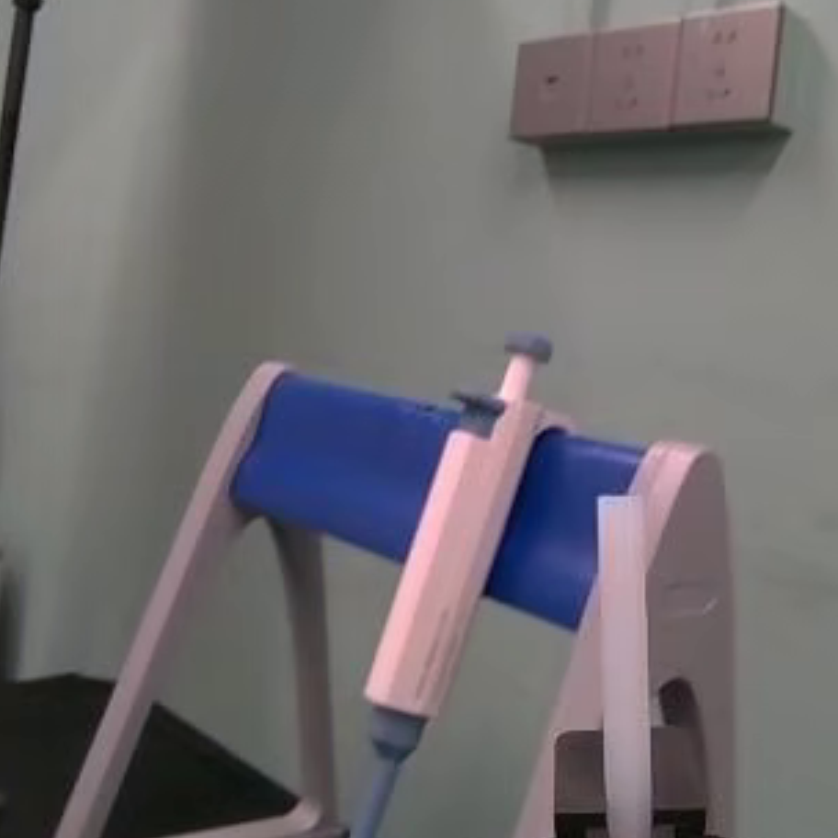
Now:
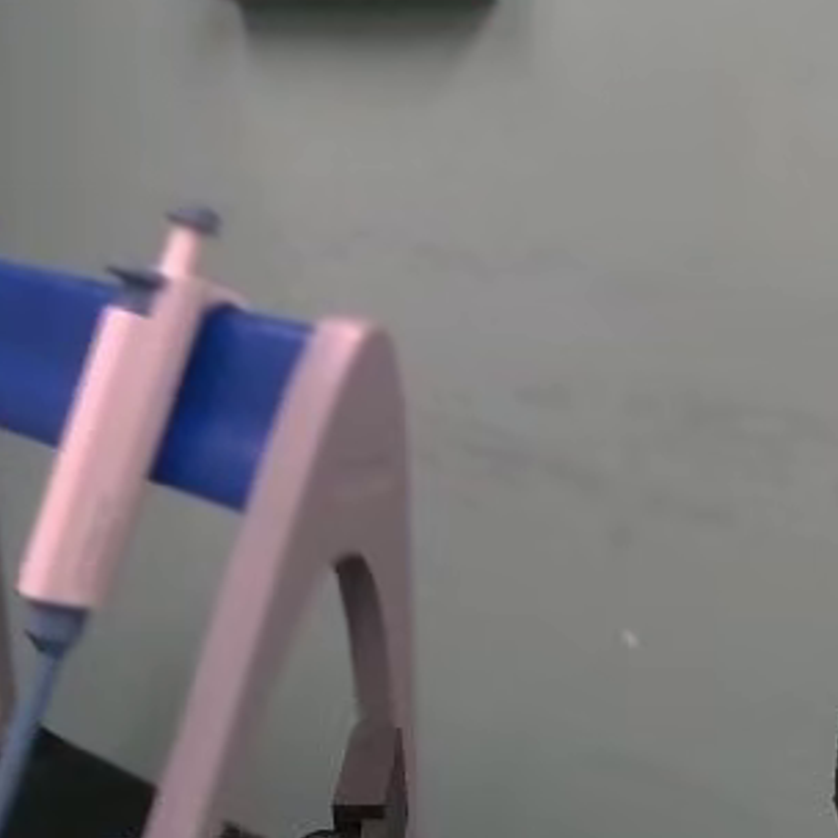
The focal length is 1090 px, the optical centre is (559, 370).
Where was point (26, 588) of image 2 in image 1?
[372, 694]
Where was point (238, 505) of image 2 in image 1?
[570, 623]
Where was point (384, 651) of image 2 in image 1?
[706, 781]
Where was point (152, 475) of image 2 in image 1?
[486, 591]
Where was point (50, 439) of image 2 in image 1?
[396, 555]
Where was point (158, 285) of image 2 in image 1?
[497, 410]
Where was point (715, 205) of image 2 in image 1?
out of view
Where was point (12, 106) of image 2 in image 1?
[338, 250]
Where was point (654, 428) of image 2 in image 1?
out of view
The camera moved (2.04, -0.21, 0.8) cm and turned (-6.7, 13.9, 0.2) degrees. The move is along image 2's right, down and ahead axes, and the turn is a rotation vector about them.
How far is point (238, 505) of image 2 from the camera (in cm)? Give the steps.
Match in image 1: (570, 623)
Lens distortion: small
Without the rotation = (570, 623) rotated by (6.7, -13.9, -0.2) degrees = (304, 496)
Shift in x = 304 - 238 = 66 px
Pixels from centre = 304 - 559 = -255 px
Depth = (focal length * move right - pixels from centre * move ahead) / shift = (1090 * 2.04 - (-255) * 0.8) / 66 = (2223.6 - (-204)) / 66 = 2427.6 / 66 = 36.8 cm
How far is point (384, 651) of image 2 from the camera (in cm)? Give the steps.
Match in image 1: (706, 781)
Lens distortion: small
Without the rotation = (706, 781) rotated by (6.7, -13.9, -0.2) degrees = (441, 639)
Shift in x = 441 - 384 = 57 px
Pixels from centre = 441 - 559 = -118 px
Depth = (focal length * move right - pixels from centre * move ahead) / shift = (1090 * 2.04 - (-118) * 0.8) / 57 = (2223.6 - (-94.4)) / 57 = 2318 / 57 = 40.7 cm
